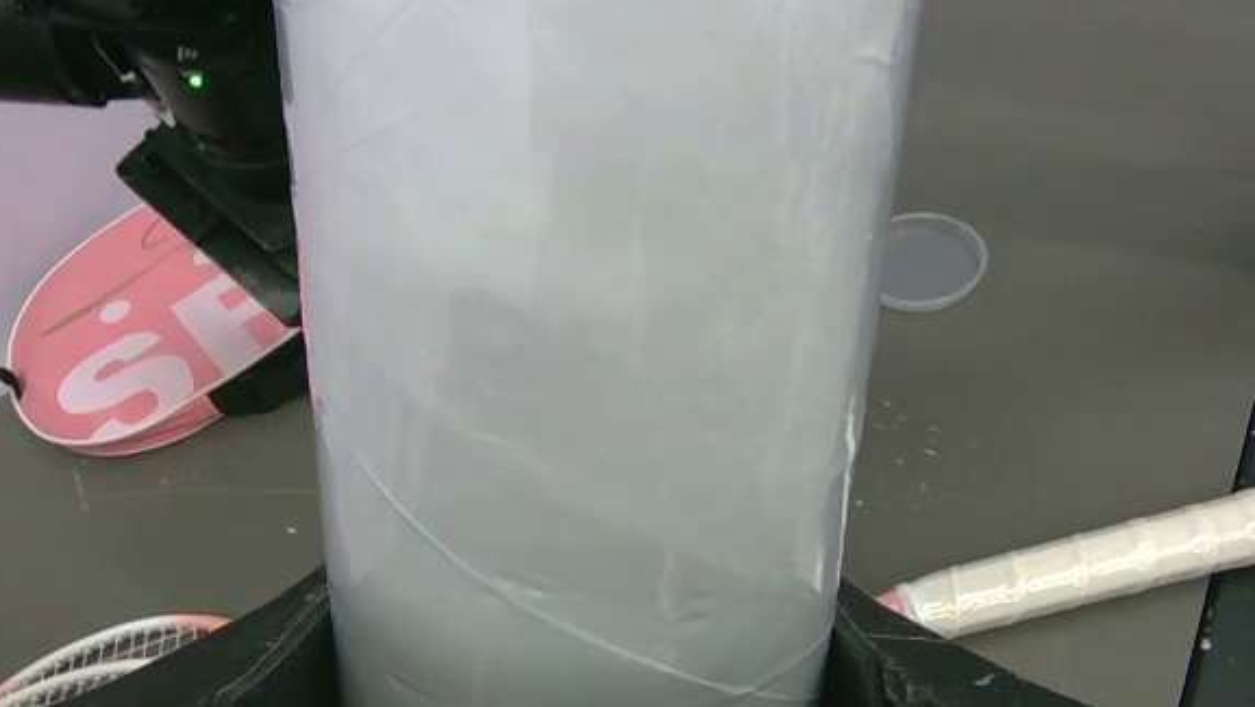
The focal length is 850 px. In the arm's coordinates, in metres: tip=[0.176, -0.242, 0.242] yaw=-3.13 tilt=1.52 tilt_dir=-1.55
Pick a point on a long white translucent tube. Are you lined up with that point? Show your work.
Long white translucent tube: at (1199, 540)
Going straight down, the gripper lands at: (575, 559)
Error right in the image ≈ 0.185 m
Error up in the image ≈ 0.091 m
Image right, in the arm's axes = (cos(yaw), sin(yaw)) = (cos(-3.13), sin(-3.13)) = (-1.000, -0.012)
Image up, in the arm's axes = (-sin(yaw), cos(yaw)) = (0.012, -1.000)
Move = error right × image right + error up × image up = 0.185 × (-1.000, -0.012) + 0.091 × (0.012, -1.000) = (-0.184, -0.093) m
New position = tip + move = (0.176, -0.242) + (-0.184, -0.093) = (-0.008, -0.335) m
Distance to move = √((-0.184)² + (-0.093)²) = 0.206 m
Lined up (within 0.02 m)? 0.206 ≥ 0.02, so no
